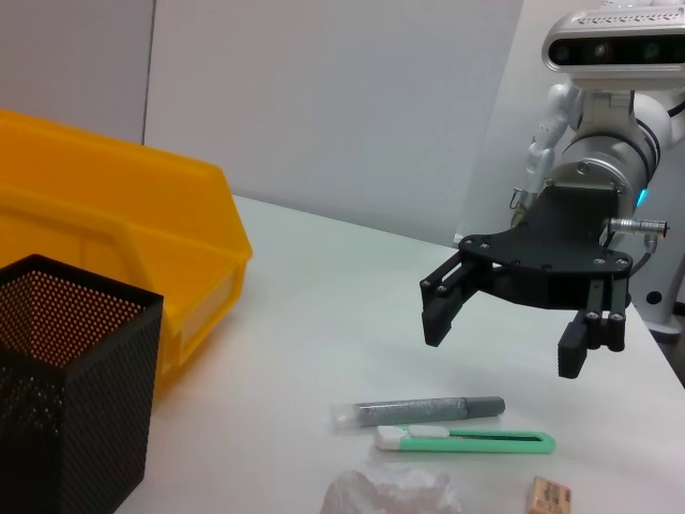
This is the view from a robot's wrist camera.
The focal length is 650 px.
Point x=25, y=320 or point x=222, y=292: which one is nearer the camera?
point x=25, y=320

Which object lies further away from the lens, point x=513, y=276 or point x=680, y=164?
point x=680, y=164

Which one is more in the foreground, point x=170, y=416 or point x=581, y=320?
point x=581, y=320

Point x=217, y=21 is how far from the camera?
0.730 meters

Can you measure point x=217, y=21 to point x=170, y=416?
0.491 meters

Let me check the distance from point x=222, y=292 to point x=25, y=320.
0.154 meters

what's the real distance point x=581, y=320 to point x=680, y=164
1.695 meters

